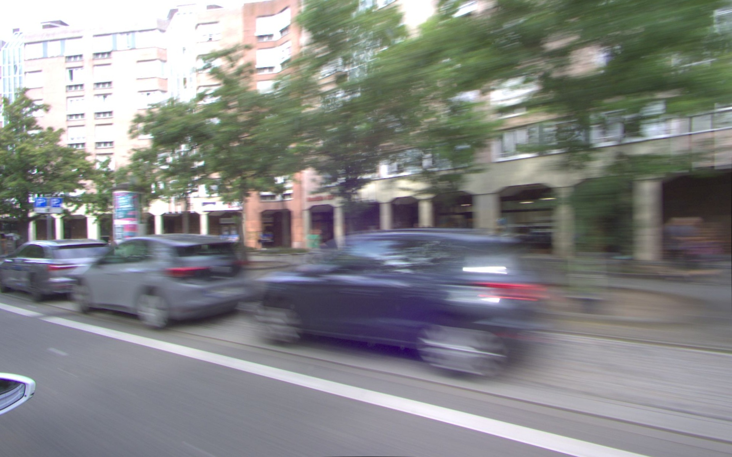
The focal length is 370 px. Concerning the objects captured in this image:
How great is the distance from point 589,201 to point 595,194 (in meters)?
0.17

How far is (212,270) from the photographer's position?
6.40 meters

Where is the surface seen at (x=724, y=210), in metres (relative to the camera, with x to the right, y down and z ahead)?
(14.75, -1.01, 15.39)

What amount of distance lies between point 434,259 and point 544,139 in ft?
15.1

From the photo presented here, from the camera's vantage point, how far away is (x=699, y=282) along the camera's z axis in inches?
358

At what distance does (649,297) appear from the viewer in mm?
7691

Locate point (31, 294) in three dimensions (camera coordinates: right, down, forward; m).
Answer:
(-9.01, 1.53, 10.07)

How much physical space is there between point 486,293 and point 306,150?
760 cm

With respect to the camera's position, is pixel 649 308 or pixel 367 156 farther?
pixel 367 156

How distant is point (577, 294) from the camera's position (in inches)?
254

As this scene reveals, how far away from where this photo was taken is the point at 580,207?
7.43 meters

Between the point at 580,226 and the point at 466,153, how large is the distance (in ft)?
27.3

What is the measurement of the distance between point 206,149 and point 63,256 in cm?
933

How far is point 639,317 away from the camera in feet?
20.0

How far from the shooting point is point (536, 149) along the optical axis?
40.5 feet

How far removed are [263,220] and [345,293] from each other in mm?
32764

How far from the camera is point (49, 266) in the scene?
28.1 ft

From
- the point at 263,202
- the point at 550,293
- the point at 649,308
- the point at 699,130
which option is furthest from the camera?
the point at 263,202

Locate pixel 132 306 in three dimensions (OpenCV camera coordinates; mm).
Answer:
(-4125, 1204, 6600)

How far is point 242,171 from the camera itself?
15920 millimetres

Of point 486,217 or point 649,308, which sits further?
point 486,217

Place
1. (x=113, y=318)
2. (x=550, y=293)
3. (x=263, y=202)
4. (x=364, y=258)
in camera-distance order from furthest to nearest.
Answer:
(x=263, y=202)
(x=550, y=293)
(x=113, y=318)
(x=364, y=258)

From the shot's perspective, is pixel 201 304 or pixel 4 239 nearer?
pixel 201 304
